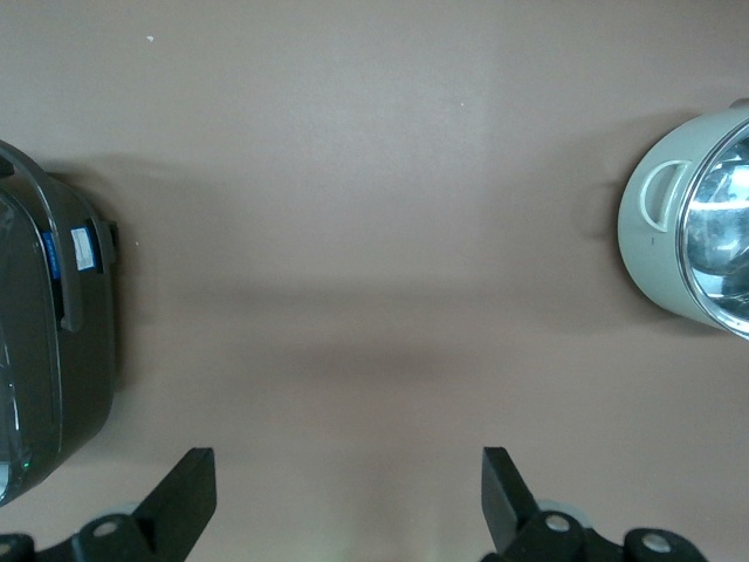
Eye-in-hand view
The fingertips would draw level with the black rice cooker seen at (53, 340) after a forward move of 291 mm.
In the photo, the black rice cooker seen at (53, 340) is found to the left of the gripper.
